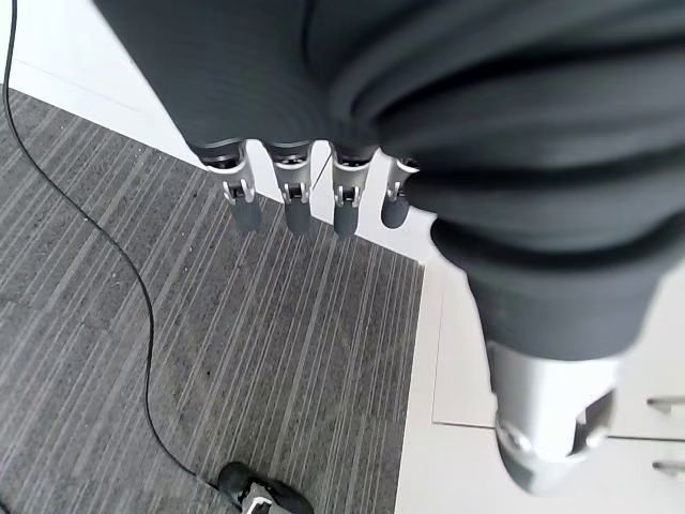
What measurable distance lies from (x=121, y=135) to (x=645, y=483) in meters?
1.01

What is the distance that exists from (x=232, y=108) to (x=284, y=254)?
26.54 inches

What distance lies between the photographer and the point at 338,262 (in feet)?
2.56

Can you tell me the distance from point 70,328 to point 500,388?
712mm

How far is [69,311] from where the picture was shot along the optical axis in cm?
58.2

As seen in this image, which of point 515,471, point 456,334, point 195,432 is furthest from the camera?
point 456,334

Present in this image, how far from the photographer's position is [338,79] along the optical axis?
0.06 m

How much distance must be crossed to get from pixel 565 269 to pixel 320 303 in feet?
2.23

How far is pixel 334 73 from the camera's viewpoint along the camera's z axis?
62mm

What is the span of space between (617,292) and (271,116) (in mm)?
80

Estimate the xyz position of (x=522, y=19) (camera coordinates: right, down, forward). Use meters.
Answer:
(0.023, -0.034, 0.045)

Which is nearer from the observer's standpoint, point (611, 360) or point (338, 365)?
point (611, 360)

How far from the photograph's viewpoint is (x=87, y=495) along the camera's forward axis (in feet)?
1.71

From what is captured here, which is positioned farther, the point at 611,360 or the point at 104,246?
the point at 104,246

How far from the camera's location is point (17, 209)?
1.975 ft

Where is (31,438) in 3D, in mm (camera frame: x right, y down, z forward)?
(-497, 255, 518)

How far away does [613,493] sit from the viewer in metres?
0.38

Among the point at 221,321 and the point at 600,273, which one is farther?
the point at 221,321

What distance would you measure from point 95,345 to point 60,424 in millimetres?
129

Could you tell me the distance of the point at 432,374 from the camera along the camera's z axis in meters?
0.74

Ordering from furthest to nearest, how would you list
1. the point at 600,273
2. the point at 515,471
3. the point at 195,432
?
the point at 195,432
the point at 515,471
the point at 600,273

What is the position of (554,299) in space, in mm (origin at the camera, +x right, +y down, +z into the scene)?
(41, 5, 67)

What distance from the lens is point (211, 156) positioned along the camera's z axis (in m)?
0.11
